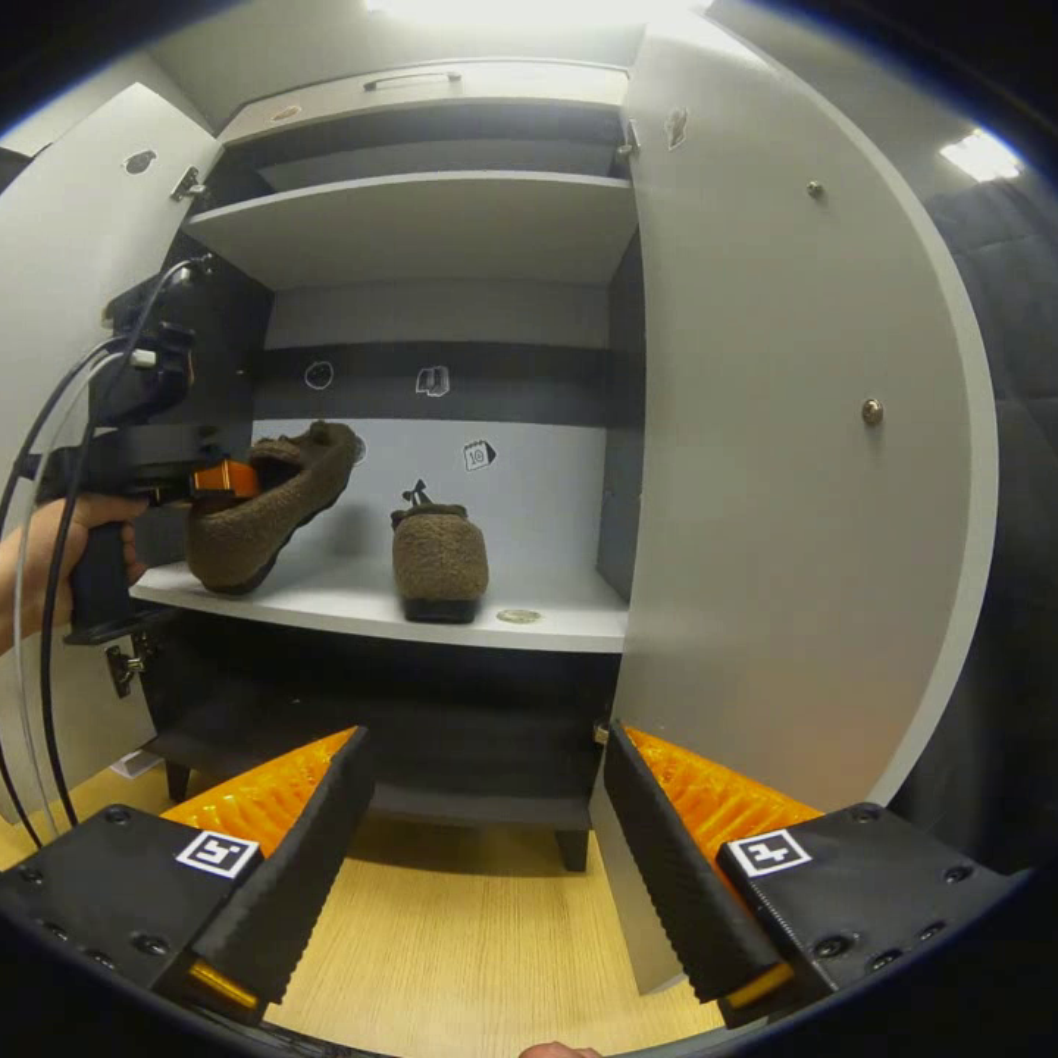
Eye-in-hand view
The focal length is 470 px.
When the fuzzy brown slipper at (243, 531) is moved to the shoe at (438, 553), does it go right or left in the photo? right
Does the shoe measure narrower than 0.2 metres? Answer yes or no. yes
